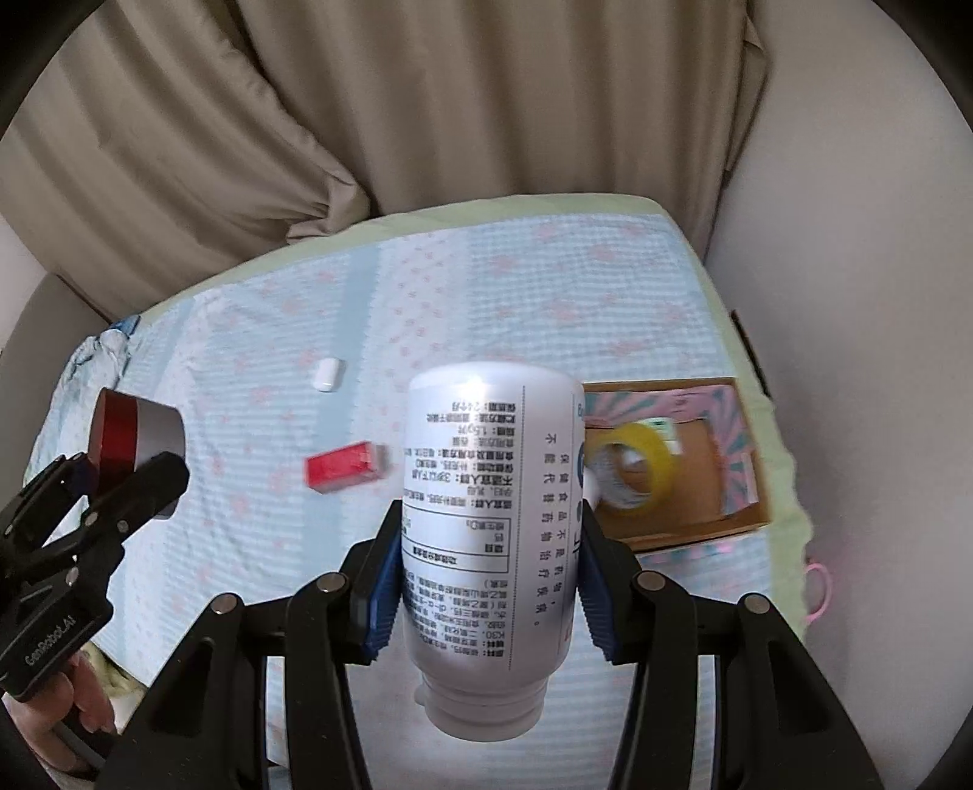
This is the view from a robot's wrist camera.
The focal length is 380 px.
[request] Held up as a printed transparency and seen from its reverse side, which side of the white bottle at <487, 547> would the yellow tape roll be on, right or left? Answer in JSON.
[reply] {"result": "left"}
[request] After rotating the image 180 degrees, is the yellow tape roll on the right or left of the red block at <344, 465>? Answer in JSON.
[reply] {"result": "left"}
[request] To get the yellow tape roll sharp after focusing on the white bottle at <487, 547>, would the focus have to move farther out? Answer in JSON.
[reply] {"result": "yes"}
